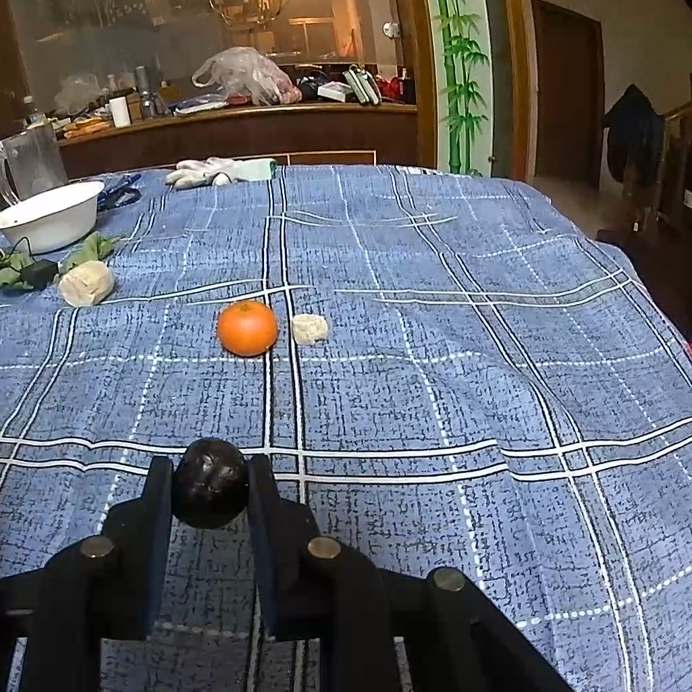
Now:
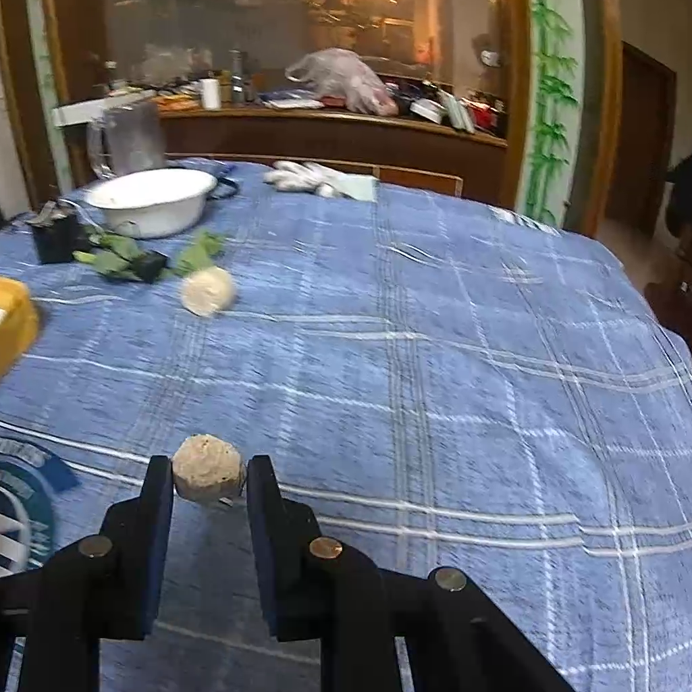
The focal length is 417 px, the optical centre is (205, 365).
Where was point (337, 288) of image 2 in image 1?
[217, 261]
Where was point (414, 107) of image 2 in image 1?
[320, 91]
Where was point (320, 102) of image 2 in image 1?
[225, 103]
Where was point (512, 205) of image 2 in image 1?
[432, 167]
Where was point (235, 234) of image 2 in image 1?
[129, 234]
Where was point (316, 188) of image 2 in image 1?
[213, 179]
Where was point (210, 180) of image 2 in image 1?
[100, 188]
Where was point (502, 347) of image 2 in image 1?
[399, 285]
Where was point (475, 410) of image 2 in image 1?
[361, 348]
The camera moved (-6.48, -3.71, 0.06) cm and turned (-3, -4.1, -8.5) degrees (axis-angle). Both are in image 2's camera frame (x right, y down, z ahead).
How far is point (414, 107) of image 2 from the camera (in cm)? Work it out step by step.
Same point in image 1: (320, 91)
Lens distortion: too large to triangulate
Estimated depth: about 72.2 cm
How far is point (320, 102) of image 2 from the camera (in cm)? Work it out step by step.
Same point in image 1: (225, 103)
Lens distortion: too large to triangulate
Estimated depth: about 80.4 cm
